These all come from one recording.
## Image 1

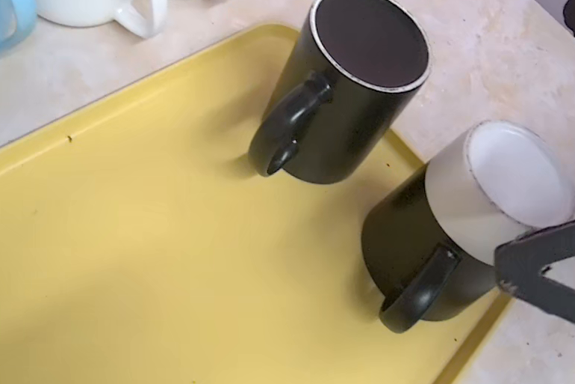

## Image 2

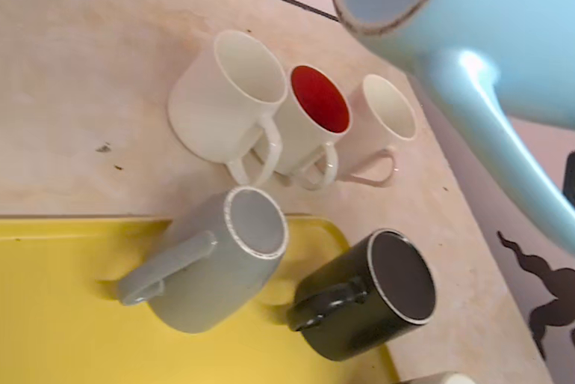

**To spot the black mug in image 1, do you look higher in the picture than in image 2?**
Yes

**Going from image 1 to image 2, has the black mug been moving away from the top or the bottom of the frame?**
The top

